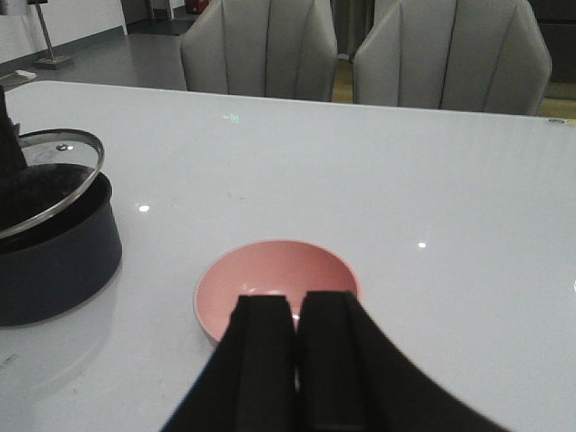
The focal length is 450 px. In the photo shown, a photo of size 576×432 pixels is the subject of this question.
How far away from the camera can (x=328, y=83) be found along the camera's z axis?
123.9cm

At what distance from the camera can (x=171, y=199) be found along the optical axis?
601 millimetres

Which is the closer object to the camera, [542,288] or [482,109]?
[542,288]

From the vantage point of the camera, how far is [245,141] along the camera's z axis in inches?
29.68

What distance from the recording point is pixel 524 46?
107.5 centimetres

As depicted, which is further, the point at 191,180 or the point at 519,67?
the point at 519,67

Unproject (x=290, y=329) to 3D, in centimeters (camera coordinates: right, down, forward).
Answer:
(0.0, 2.4, 9.5)

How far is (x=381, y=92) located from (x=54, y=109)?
798 millimetres

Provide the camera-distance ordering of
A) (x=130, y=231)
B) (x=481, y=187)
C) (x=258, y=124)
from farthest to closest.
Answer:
1. (x=258, y=124)
2. (x=481, y=187)
3. (x=130, y=231)

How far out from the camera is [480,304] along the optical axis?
429 mm

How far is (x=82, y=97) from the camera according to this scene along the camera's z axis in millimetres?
957

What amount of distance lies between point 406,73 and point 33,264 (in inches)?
42.78

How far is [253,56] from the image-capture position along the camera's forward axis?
1371 millimetres

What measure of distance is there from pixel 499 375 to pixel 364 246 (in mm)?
189

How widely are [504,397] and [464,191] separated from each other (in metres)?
0.314

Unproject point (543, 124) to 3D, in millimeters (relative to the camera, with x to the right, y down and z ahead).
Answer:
(439, -158, 777)

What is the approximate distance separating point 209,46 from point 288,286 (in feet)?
3.617

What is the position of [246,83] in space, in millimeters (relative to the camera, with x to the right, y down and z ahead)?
(-130, -417, 1402)

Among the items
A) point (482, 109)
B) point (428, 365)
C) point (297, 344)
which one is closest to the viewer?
point (297, 344)

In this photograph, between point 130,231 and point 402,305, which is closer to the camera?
point 402,305

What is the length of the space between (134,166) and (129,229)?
17.5cm

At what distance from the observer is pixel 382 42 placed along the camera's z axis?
117.6 centimetres

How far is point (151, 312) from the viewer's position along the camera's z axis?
429 mm
